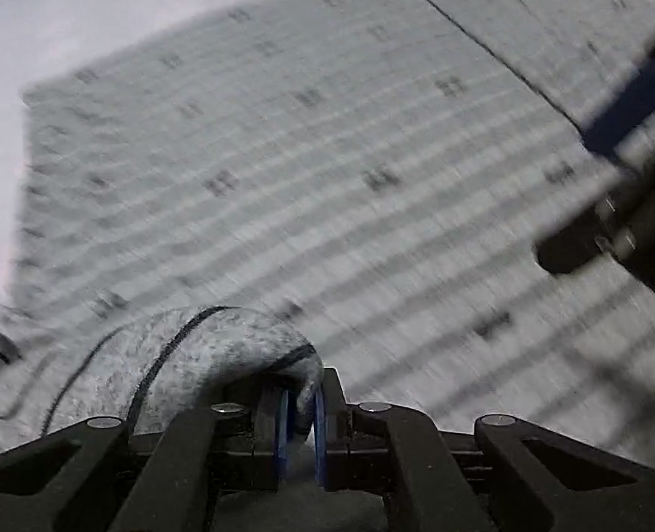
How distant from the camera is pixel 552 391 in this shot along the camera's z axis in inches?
8.72

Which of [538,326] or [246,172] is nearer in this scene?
[538,326]

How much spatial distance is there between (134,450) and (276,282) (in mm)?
201

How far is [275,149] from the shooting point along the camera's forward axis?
1.216 ft

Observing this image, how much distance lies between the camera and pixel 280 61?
462 mm

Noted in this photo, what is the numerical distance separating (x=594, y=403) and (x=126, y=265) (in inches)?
10.21

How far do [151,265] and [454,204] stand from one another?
6.87 inches

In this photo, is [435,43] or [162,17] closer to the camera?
[435,43]

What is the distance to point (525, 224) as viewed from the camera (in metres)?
0.283

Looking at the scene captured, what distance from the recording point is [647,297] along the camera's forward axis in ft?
0.782

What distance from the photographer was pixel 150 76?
19.70 inches

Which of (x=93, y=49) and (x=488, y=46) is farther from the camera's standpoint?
(x=93, y=49)

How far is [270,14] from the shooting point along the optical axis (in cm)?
54.7

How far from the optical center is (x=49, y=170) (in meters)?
0.408

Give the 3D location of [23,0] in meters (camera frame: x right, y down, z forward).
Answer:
(-0.662, -0.579, 1.013)

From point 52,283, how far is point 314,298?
0.544ft

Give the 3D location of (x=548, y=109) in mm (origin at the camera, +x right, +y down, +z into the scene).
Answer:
(145, -100, 341)

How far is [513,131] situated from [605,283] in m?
0.127

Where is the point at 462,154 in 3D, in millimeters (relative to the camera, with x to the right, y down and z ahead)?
(81, -66, 329)

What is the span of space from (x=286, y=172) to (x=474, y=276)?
141 millimetres

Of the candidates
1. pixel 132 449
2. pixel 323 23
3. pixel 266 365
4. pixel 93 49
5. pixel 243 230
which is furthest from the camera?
pixel 93 49

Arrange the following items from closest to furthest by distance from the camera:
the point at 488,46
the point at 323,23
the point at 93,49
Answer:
1. the point at 488,46
2. the point at 323,23
3. the point at 93,49

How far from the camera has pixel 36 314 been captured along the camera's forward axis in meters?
0.303
